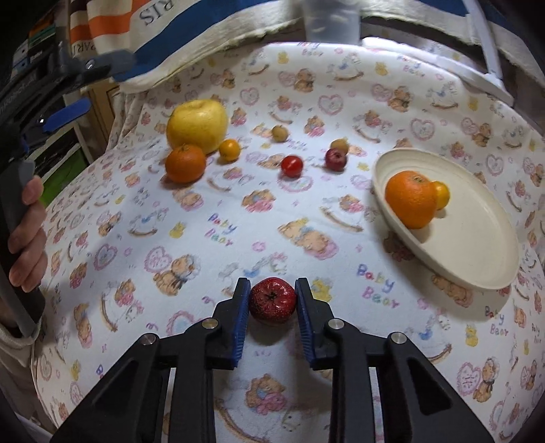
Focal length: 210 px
Of the spot at (166, 206) and the spot at (374, 307), the more remote from the camera is the spot at (166, 206).
The spot at (218, 326) appears at a camera distance of 7.6 cm.
The distance from the camera to the spot at (122, 320) comes out to 12.2 cm.
